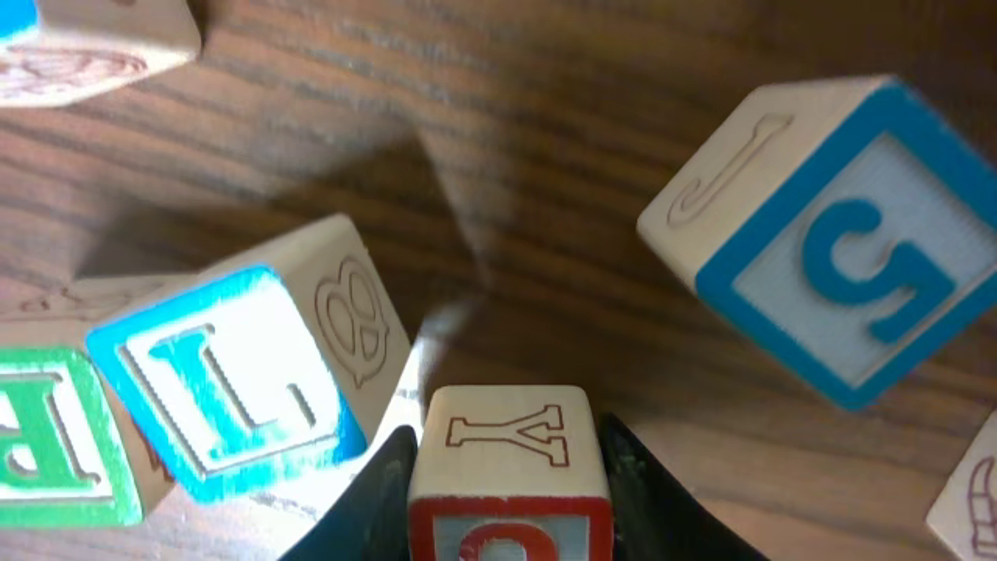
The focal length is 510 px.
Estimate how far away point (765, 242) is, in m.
0.058
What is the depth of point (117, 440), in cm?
7.1
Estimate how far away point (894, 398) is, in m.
0.096
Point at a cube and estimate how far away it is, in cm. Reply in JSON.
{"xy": [818, 223], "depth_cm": 5.7}
